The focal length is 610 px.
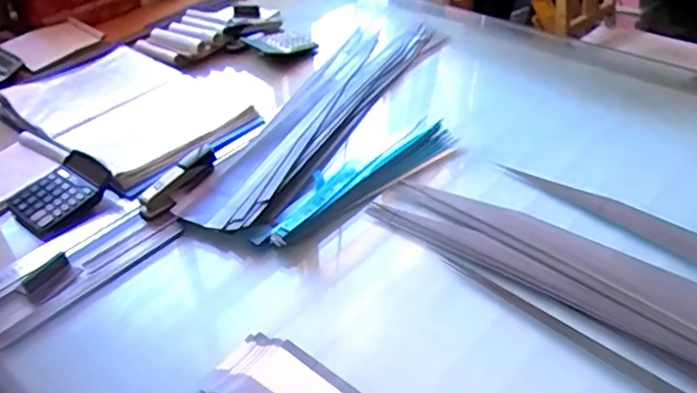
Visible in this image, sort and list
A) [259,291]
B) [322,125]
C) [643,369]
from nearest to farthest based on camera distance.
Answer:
[643,369] < [259,291] < [322,125]

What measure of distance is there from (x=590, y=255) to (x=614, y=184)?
25.9 centimetres

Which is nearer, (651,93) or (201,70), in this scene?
(651,93)

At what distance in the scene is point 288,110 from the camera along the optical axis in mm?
1199

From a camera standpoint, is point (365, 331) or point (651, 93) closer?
point (365, 331)

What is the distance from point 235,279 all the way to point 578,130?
0.69m

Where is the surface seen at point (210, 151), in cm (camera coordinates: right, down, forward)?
(-24.2, -7.9, 106.7)

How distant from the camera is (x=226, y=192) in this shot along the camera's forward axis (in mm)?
957

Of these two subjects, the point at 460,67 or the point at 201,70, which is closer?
the point at 460,67

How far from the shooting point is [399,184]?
1.01 metres

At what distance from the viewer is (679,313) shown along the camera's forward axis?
778mm

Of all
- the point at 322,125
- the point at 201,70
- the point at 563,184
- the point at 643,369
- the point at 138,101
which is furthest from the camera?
the point at 201,70

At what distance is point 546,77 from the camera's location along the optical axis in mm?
1352

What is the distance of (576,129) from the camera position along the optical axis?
44.91 inches

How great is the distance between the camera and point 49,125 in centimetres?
127.7

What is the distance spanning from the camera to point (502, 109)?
117.2 centimetres

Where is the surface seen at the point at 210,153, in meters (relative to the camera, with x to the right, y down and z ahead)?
(-0.242, -0.075, 1.065)

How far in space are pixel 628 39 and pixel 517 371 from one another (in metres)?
2.18

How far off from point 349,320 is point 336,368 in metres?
0.07

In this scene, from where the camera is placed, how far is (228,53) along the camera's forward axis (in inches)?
59.52

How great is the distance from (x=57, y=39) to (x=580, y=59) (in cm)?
136.2

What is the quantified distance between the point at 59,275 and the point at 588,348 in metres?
0.72

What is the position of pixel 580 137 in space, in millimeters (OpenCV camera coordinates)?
(430, -109, 1127)
